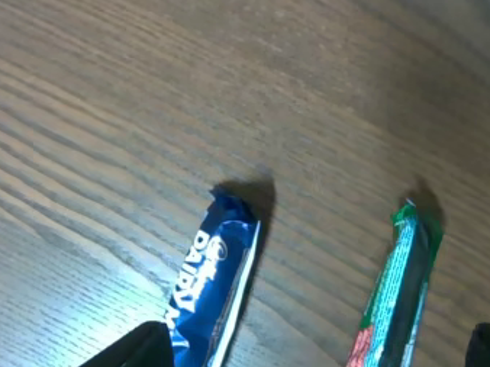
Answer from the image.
Relative to the gripper, the blue Cadbury Dairy Milk bar is on the left.
